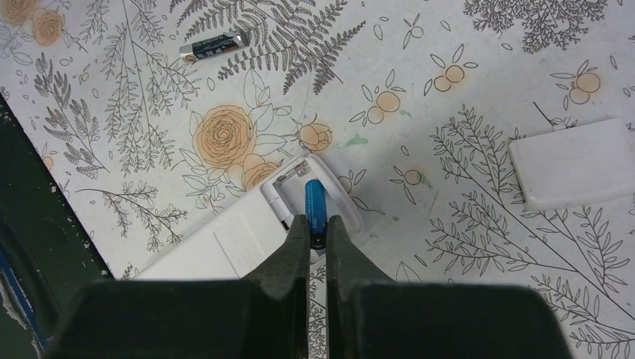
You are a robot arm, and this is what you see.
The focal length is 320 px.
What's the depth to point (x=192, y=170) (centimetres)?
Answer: 19.9
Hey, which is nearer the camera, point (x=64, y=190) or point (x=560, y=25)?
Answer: point (x=560, y=25)
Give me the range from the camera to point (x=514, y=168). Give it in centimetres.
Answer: 15.8
